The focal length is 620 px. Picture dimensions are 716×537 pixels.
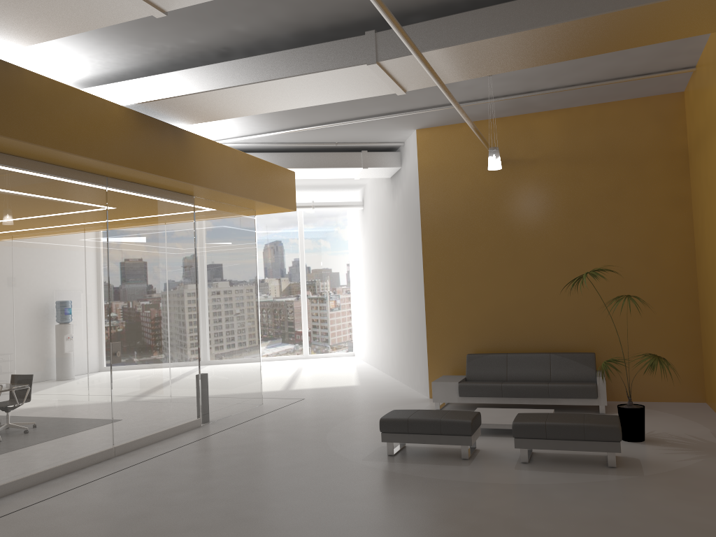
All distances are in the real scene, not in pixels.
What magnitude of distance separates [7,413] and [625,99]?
29.5 feet

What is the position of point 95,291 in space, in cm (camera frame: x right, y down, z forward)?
(-300, 27, 708)

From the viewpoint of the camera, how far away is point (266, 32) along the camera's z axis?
6415 mm

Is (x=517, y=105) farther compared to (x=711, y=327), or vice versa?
(x=517, y=105)

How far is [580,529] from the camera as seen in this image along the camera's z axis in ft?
14.5

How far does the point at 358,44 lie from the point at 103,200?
350 cm

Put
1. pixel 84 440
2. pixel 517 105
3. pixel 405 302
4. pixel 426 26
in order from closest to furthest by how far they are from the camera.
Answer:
pixel 426 26 < pixel 84 440 < pixel 517 105 < pixel 405 302

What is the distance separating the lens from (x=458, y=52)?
5.97 metres

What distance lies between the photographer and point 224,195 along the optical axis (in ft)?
29.5

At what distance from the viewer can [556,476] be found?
569 centimetres

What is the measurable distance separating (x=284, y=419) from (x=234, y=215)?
3310 millimetres

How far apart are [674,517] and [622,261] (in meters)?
5.32

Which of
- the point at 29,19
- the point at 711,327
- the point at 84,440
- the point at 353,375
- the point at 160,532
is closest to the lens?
the point at 160,532

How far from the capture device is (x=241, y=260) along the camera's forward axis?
33.0 feet

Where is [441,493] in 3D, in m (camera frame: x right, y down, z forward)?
(0.72, 1.94, 5.36)

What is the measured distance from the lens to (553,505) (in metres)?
4.93

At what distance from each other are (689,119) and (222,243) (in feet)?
23.0

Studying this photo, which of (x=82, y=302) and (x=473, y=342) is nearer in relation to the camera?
(x=82, y=302)

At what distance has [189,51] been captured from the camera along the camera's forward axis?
6806mm

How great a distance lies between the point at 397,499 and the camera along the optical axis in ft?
17.2

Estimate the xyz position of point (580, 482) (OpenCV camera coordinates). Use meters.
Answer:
(1.97, 1.89, 5.50)

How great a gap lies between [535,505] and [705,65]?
223 inches
